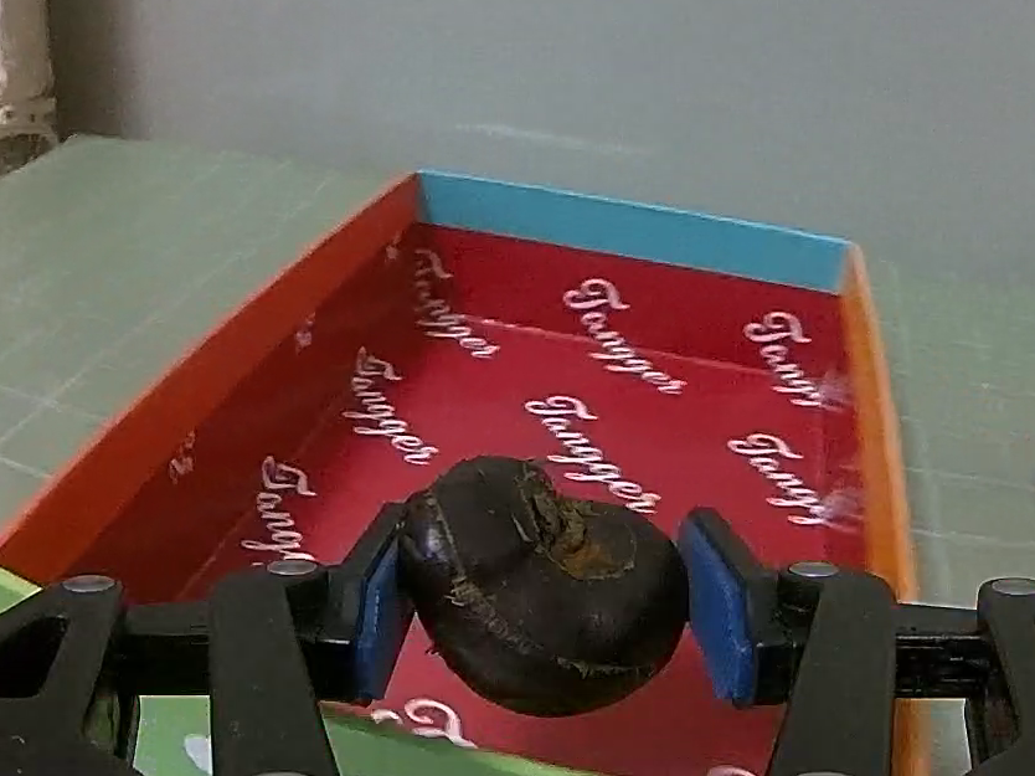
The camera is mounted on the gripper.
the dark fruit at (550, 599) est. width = 4.1 centimeters.
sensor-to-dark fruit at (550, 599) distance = 11.8 centimeters.
